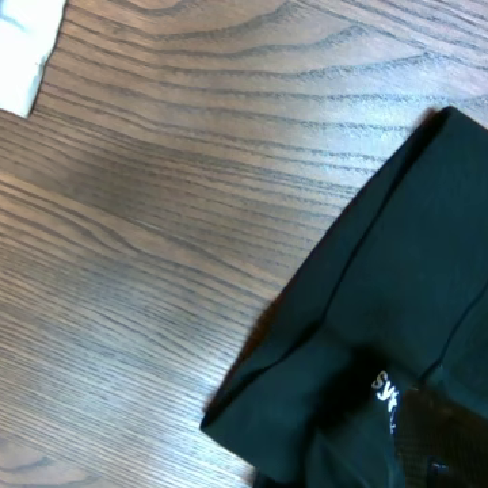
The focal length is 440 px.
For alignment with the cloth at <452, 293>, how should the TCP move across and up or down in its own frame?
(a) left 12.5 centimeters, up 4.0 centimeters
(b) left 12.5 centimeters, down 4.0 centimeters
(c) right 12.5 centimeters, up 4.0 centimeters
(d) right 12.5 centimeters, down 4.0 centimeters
(d) right 12.5 centimeters, down 4.0 centimeters
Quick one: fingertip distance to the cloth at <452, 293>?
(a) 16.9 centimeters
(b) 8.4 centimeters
(a) 16.9 centimeters
